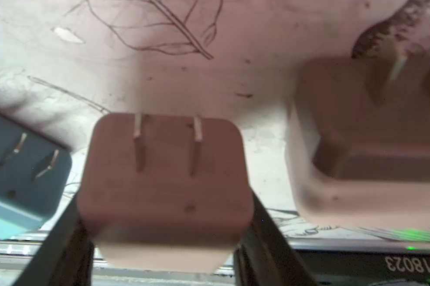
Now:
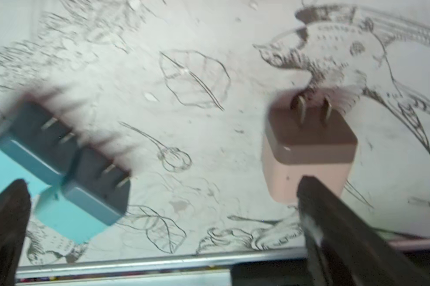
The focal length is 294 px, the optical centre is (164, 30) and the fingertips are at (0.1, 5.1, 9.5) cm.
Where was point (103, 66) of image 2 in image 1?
out of view
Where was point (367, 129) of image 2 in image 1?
out of view
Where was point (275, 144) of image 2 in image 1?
[311, 128]
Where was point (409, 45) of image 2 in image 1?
out of view
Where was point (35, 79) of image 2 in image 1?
out of view
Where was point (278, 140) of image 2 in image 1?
[320, 123]
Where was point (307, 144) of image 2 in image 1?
[392, 141]
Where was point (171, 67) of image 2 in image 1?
out of view
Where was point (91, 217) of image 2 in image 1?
out of view
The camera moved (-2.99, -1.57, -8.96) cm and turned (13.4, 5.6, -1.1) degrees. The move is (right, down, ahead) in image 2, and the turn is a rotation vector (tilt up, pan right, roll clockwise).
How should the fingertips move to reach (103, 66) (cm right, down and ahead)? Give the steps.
Same point in image 1: out of view, so can't triangulate
Estimated depth ≈ 16.6 cm
Right of the camera = (x - centre x) · depth / focal length = (103 - 164) · 16.6 / 294 = -3.4 cm
Down from the camera = (y - centre y) · depth / focal length = (66 - 30) · 16.6 / 294 = 2.0 cm
Offset = (right, down, depth) - fingertips = (-3.4, 2.0, 16.6) - (0.1, 5.1, 9.5) = (-3.5, -3.1, 7.1) cm
Between the fingers? no
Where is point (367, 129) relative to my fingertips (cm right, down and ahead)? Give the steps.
Same point in image 1: out of view, so can't triangulate
Estimated depth ≈ 17.9 cm
Right of the camera ≈ 12.4 cm
Down from the camera ≈ 5.7 cm
Offset = (right, down, depth) - fingertips = (12.4, 5.7, 17.9) - (0.1, 5.1, 9.5) = (12.3, 0.6, 8.4) cm
Between the fingers? no
